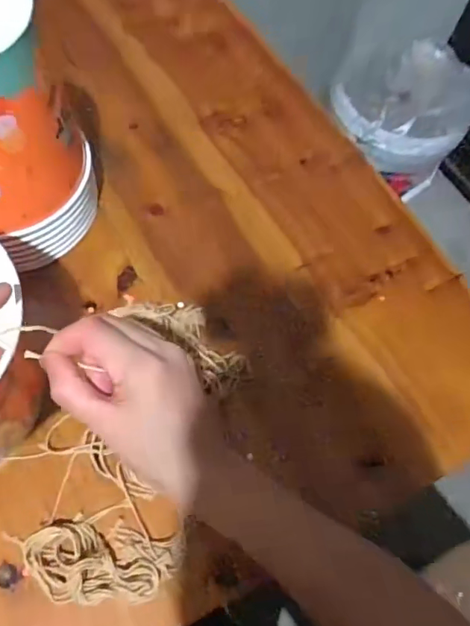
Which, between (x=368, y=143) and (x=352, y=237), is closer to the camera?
(x=352, y=237)

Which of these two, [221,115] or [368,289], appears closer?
[368,289]

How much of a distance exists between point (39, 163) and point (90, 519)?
0.909ft

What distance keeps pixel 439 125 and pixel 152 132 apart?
2.677 ft

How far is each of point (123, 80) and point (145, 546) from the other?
0.508 m

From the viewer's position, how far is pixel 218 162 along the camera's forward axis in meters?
0.551

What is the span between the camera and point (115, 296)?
0.446 meters

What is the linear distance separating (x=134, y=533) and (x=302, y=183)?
391 mm

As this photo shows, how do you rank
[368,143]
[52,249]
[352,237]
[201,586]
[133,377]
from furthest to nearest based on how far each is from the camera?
[368,143] → [352,237] → [52,249] → [201,586] → [133,377]

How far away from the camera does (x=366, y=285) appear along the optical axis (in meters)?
0.482

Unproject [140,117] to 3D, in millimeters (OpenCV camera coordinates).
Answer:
(-111, -216, 563)

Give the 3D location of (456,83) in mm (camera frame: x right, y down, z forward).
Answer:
(459, -480, 1139)

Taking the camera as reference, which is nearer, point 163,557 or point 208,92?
point 163,557

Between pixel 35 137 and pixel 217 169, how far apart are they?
0.223m

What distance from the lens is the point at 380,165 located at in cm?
118.3

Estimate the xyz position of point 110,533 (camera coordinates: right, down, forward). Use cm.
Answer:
(-9.6, 16.7, 34.7)

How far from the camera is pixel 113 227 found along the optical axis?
0.483m

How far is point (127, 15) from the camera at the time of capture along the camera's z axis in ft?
2.205

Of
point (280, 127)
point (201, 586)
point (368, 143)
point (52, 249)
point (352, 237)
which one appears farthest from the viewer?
point (368, 143)

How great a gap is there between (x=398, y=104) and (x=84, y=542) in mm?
1159

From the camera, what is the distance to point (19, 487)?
0.354 metres

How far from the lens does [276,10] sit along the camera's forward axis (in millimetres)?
1321

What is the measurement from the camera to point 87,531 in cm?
34.1
